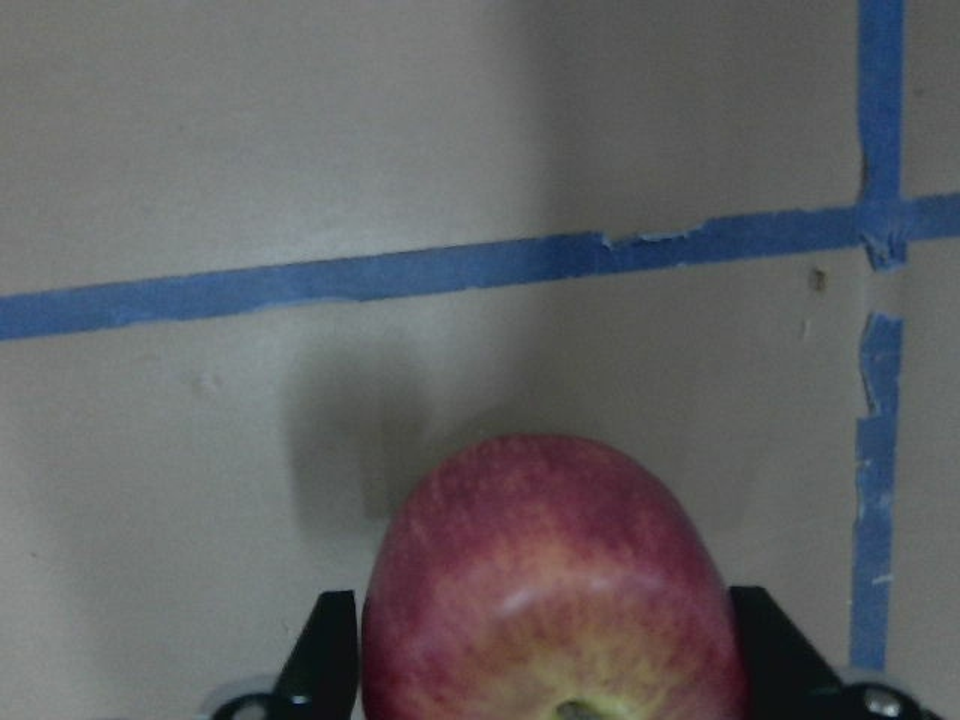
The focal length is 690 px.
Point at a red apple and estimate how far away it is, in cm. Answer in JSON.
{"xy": [548, 585], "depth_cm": 12.2}
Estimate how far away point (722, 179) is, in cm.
15.6
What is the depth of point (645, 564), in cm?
12.6
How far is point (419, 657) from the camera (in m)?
0.123
